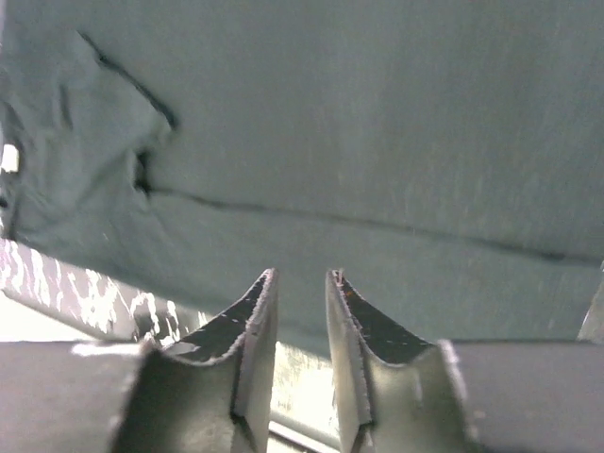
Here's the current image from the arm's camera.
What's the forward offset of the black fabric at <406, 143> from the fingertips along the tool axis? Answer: roughly 15.3 cm
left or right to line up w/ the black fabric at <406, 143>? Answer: right
